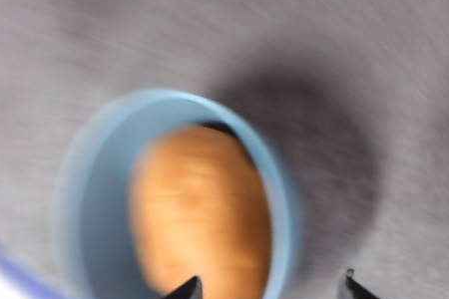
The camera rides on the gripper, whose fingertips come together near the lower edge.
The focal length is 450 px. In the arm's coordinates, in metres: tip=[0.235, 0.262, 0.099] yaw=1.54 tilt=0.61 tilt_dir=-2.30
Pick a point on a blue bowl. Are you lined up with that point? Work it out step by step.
Blue bowl: pixel (95, 246)
Spot straight below the gripper: (359, 257)
Gap right in the image ≈ -0.125 m
Gap up in the image ≈ 0.001 m
Image right, in the arm's axes = (cos(yaw), sin(yaw)) = (cos(1.54), sin(1.54)) = (0.031, 1.000)
Image up, in the arm's axes = (-sin(yaw), cos(yaw)) = (-1.000, 0.031)
Move = gap right × image right + gap up × image up = -0.125 × (0.031, 1.000) + 0.001 × (-1.000, 0.031) = (-0.005, -0.125) m
Target = tip + move = (0.235, 0.262) + (-0.005, -0.125) = (0.230, 0.137) m
Length of the move = √((-0.005)² + (-0.125)²) = 0.125 m
Lined up (within 0.02 m)? 0.125 ≥ 0.02, so no
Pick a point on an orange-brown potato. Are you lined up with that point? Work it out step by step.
Orange-brown potato: pixel (200, 211)
Spot straight below the gripper: (359, 257)
Gap right in the image ≈ -0.050 m
Gap up in the image ≈ 0.021 m
Image right, in the arm's axes = (cos(yaw), sin(yaw)) = (cos(1.54), sin(1.54)) = (0.031, 1.000)
Image up, in the arm's axes = (-sin(yaw), cos(yaw)) = (-1.000, 0.031)
Move = gap right × image right + gap up × image up = -0.050 × (0.031, 1.000) + 0.021 × (-1.000, 0.031) = (-0.023, -0.049) m
Target = tip + move = (0.235, 0.262) + (-0.023, -0.049) = (0.212, 0.213) m
Length of the move = √((-0.023)² + (-0.049)²) = 0.054 m
Lined up (within 0.02 m)? 0.054 ≥ 0.02, so no
